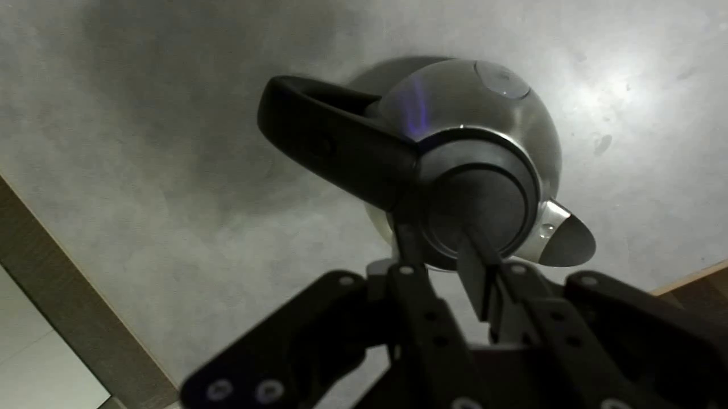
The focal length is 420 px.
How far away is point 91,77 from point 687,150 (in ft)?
2.150

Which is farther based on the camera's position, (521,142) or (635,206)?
(635,206)

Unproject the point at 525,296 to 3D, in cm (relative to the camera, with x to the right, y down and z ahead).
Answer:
(4.2, 2.4, 11.0)

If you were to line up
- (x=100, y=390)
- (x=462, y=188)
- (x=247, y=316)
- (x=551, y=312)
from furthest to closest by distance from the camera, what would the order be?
(x=100, y=390)
(x=247, y=316)
(x=462, y=188)
(x=551, y=312)

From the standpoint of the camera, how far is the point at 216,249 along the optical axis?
0.543 meters

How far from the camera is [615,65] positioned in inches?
15.14

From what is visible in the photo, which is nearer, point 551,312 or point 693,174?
point 551,312

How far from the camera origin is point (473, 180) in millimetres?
218

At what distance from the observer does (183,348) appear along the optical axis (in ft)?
2.016

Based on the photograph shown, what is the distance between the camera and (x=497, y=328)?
5.17 inches

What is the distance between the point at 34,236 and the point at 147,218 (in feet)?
5.743

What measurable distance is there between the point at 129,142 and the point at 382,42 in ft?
1.118

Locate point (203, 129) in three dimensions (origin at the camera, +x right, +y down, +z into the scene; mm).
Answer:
(-191, -92, 493)

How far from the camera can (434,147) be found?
0.730ft

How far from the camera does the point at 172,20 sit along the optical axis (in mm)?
460

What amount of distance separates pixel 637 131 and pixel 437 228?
11.51 inches

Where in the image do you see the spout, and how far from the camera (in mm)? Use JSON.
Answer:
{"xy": [569, 243], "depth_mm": 248}

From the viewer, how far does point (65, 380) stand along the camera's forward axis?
1.942 m
